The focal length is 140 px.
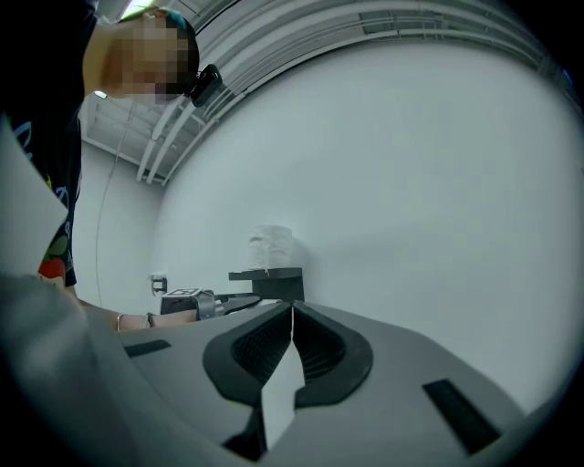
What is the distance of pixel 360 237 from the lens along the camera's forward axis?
283mm

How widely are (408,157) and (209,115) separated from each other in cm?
162.2

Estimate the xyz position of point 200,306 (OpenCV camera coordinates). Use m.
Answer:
(-0.166, 0.135, 0.204)

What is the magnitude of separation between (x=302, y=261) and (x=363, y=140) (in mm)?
376

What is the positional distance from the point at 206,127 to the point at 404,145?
1.577m

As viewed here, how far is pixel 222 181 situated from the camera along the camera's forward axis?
0.656 meters

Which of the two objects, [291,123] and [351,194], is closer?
[351,194]

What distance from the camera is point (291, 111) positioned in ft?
1.704

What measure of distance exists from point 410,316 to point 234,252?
1.761 feet

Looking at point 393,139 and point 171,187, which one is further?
point 171,187

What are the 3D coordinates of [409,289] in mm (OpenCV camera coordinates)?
(230, 115, 211)

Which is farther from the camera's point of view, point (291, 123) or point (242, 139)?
point (242, 139)

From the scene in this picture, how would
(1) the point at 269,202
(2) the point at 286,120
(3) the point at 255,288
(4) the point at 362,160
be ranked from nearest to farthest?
(4) the point at 362,160 → (3) the point at 255,288 → (1) the point at 269,202 → (2) the point at 286,120

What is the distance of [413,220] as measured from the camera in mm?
233

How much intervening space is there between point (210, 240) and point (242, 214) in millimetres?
236

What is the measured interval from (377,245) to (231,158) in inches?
31.11

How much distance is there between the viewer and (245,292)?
1.352 feet

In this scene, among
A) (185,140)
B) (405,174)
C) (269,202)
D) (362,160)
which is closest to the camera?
(405,174)

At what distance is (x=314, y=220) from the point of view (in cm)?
34.8

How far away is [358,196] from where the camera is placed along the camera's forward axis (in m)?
0.305

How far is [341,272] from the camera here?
28.7cm

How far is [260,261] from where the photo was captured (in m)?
0.278

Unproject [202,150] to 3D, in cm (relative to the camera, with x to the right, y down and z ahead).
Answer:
(-87.1, -78.6, 107.4)
